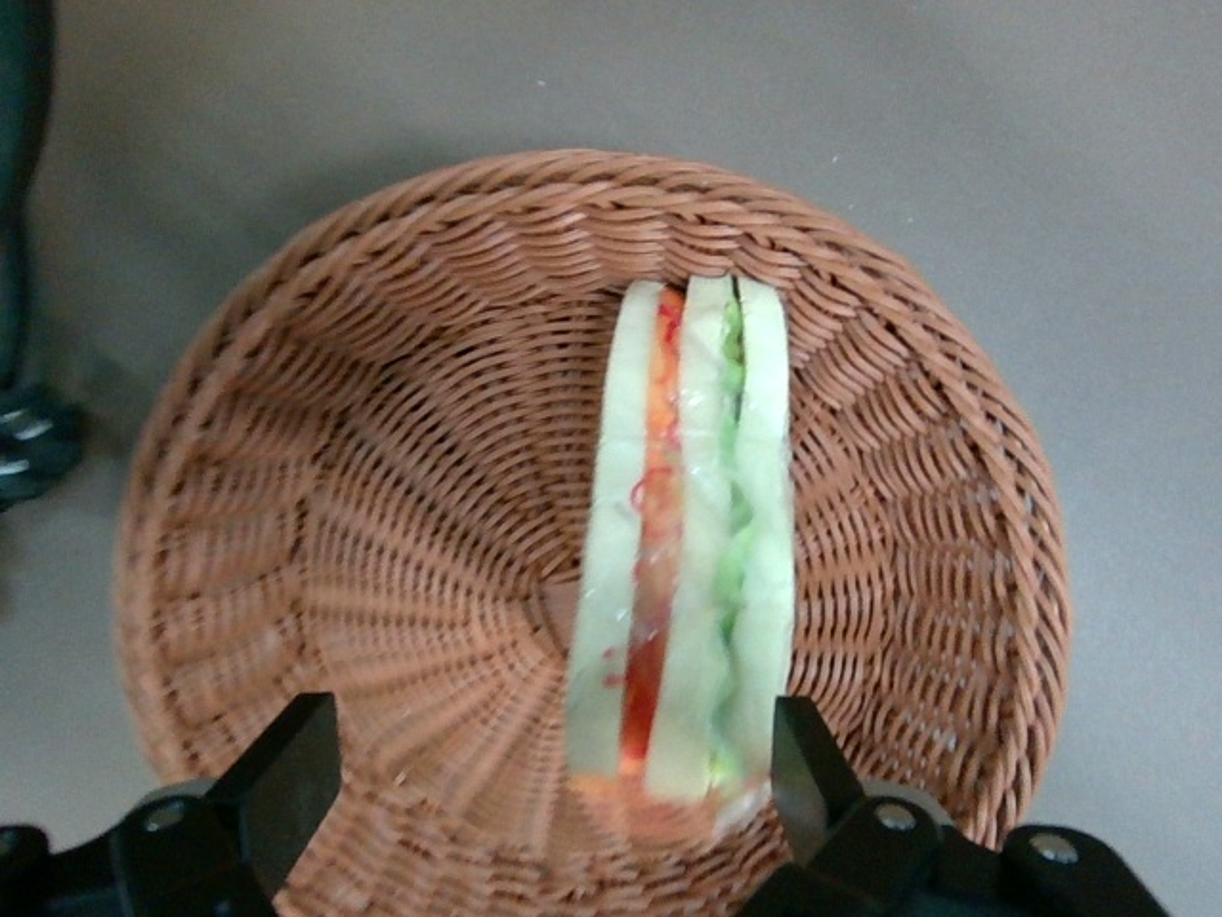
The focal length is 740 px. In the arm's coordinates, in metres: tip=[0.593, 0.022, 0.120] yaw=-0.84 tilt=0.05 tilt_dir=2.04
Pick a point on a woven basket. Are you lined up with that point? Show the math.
Woven basket: pixel (346, 497)
Going straight down, the gripper lands at: (561, 705)
Error right in the picture ≈ -0.089 m
Error up in the picture ≈ 0.026 m
Picture right, in the arm's axes = (cos(yaw), sin(yaw)) = (cos(-0.84), sin(-0.84)) = (0.667, -0.745)
Picture up, in the arm's axes = (-sin(yaw), cos(yaw)) = (0.745, 0.667)
Move = error right * picture right + error up * picture up = -0.089 * (0.667, -0.745) + 0.026 * (0.745, 0.667) = (-0.040, 0.084) m
Goal = tip + move = (0.593, 0.022) + (-0.040, 0.084) = (0.553, 0.106) m
Distance to move = sqrt((-0.040)^2 + 0.084^2) = 0.093 m
Lined up (within 0.02 m)? 0.093 >= 0.02, so no
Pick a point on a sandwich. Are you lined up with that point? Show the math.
Sandwich: pixel (686, 554)
Going straight down, the gripper lands at: (561, 705)
Error right in the picture ≈ 0.028 m
Error up in the picture ≈ 0.030 m
Picture right, in the arm's axes = (cos(yaw), sin(yaw)) = (cos(-0.84), sin(-0.84)) = (0.667, -0.745)
Picture up, in the arm's axes = (-sin(yaw), cos(yaw)) = (0.745, 0.667)
Move = error right * picture right + error up * picture up = 0.028 * (0.667, -0.745) + 0.030 * (0.745, 0.667) = (0.041, -0.001) m
Goal = tip + move = (0.593, 0.022) + (0.041, -0.001) = (0.634, 0.021) m
Distance to move = sqrt(0.041^2 + (-0.001)^2) = 0.041 m
Lined up (within 0.02 m)? 0.041 >= 0.02, so no
